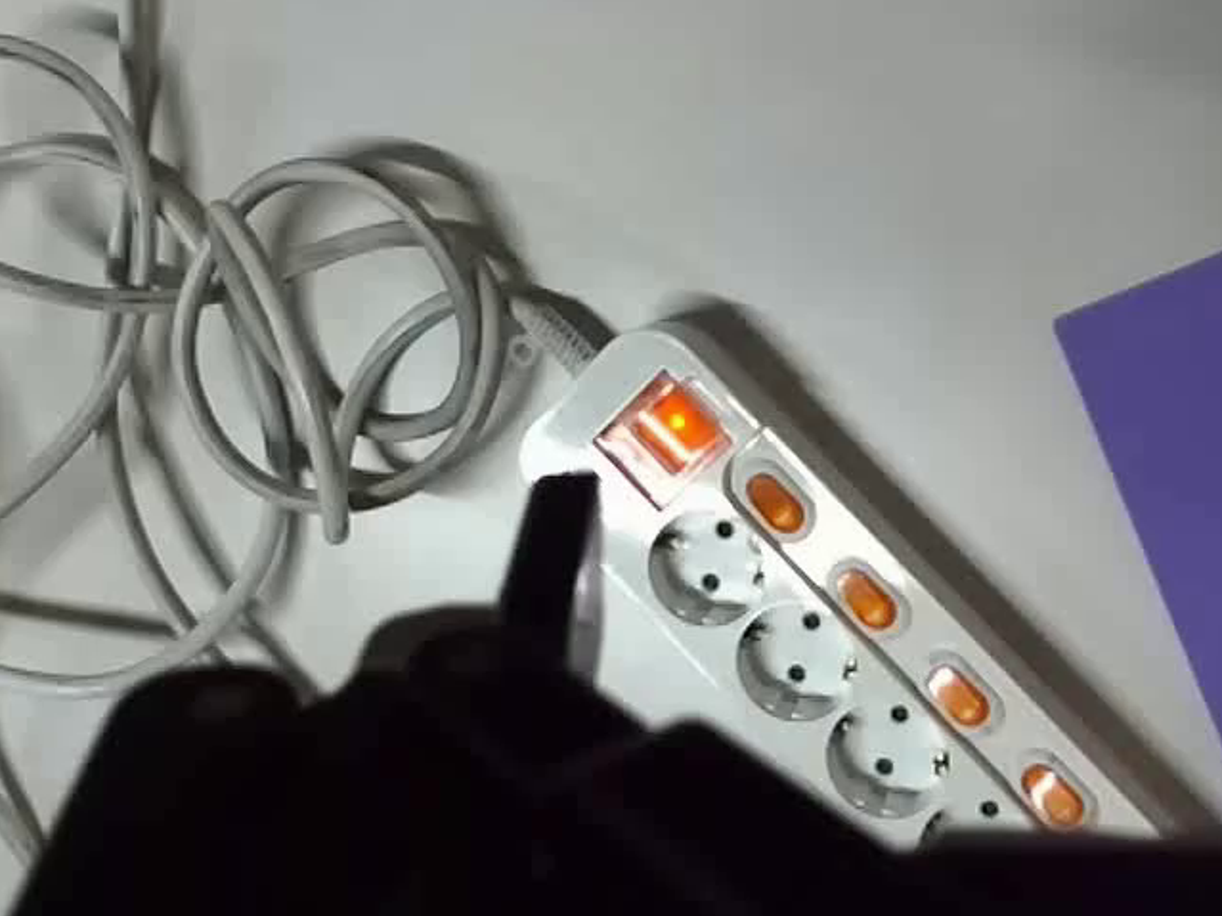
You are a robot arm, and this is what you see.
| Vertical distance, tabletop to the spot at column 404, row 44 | 0.0 centimetres |
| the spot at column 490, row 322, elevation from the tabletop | 2.3 centimetres |
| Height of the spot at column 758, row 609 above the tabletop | 4.0 centimetres |
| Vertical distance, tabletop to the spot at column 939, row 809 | 3.8 centimetres |
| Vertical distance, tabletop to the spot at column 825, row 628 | 2.4 centimetres |
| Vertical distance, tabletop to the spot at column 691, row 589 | 2.3 centimetres |
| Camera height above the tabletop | 47.6 centimetres |
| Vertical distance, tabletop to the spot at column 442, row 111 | 0.0 centimetres |
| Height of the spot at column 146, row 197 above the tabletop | 1.8 centimetres |
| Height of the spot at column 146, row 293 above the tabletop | 1.9 centimetres |
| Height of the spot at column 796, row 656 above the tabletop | 2.3 centimetres |
